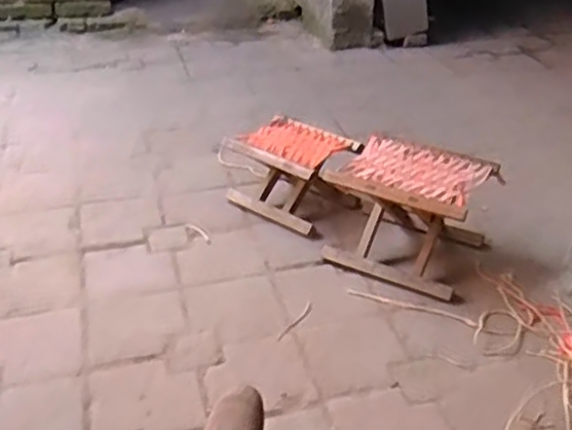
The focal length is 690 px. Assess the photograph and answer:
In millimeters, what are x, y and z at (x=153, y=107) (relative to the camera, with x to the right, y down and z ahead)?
(-460, -374, 2428)

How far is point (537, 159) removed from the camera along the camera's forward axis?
2288mm

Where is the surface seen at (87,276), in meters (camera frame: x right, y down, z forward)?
(-0.452, 0.140, 1.604)

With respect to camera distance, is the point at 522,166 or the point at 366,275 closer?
the point at 366,275

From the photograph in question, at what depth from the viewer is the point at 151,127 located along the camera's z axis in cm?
228.0

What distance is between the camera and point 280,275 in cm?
161.4

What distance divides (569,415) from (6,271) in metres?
1.25

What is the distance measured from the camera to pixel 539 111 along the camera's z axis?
2689mm

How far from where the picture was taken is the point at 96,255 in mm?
1676

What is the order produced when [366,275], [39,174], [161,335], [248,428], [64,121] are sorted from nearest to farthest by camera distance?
[248,428] → [161,335] → [366,275] → [39,174] → [64,121]

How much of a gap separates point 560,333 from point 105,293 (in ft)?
3.26

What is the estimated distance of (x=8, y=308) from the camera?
1.51 meters

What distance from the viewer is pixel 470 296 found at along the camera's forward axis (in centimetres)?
152.6

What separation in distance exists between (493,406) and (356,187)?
531 mm

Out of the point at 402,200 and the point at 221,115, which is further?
the point at 221,115

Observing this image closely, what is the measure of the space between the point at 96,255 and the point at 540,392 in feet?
3.44

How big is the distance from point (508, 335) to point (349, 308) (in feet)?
1.13

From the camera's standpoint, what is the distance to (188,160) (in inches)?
82.45

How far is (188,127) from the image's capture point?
2289mm

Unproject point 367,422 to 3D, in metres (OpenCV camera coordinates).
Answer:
(0.146, 0.373, 1.228)

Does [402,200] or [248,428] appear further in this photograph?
[402,200]

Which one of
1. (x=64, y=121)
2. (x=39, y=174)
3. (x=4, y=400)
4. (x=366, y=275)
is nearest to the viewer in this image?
(x=4, y=400)

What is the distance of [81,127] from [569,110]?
185.4 cm
